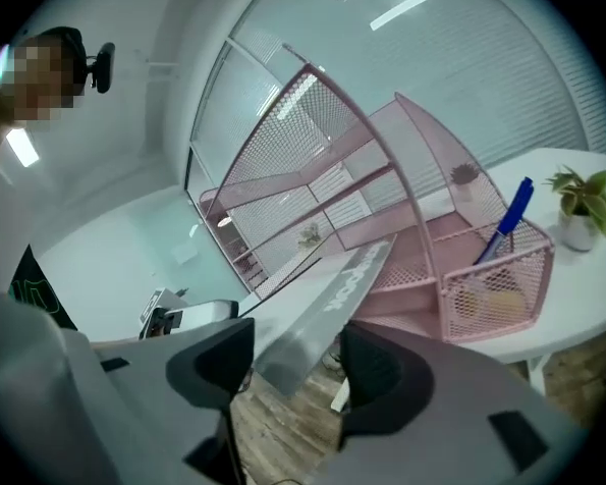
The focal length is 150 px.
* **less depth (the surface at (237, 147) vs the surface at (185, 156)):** The surface at (237, 147)
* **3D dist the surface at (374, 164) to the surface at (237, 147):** 0.92 metres
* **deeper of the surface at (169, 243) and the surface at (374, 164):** The surface at (169, 243)
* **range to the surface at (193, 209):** 1.85 metres
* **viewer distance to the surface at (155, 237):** 1.46 metres
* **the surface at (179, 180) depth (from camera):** 1.73 metres
